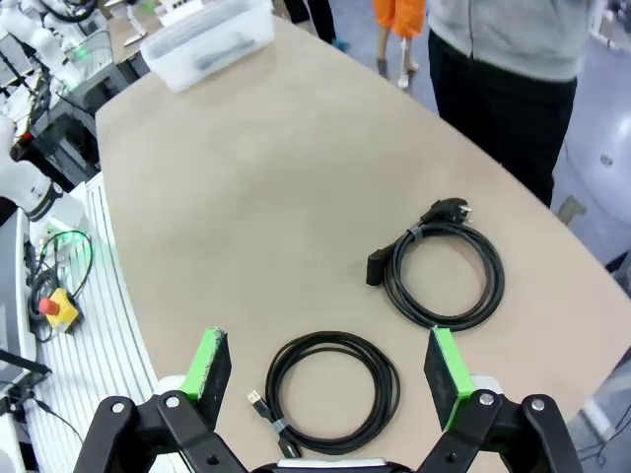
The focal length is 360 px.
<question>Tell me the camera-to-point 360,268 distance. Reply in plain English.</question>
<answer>0.466 metres or so.</answer>
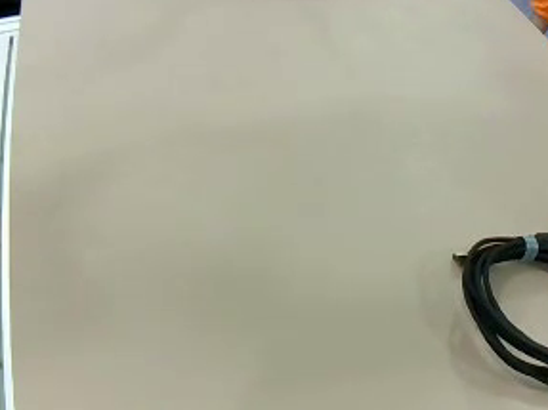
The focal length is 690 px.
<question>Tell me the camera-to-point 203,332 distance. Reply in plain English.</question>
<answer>0.458 metres or so.</answer>
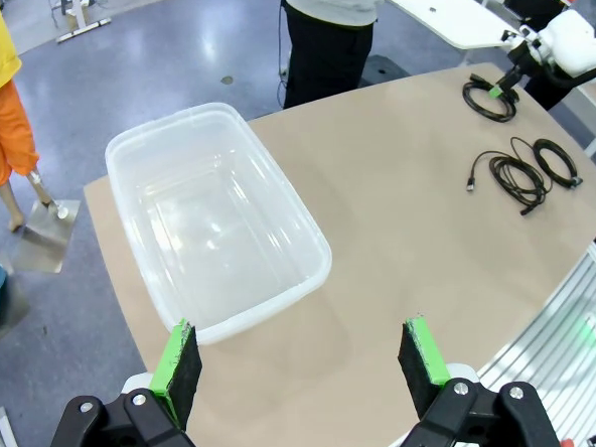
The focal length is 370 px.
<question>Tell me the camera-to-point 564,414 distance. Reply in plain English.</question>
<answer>0.577 metres or so.</answer>
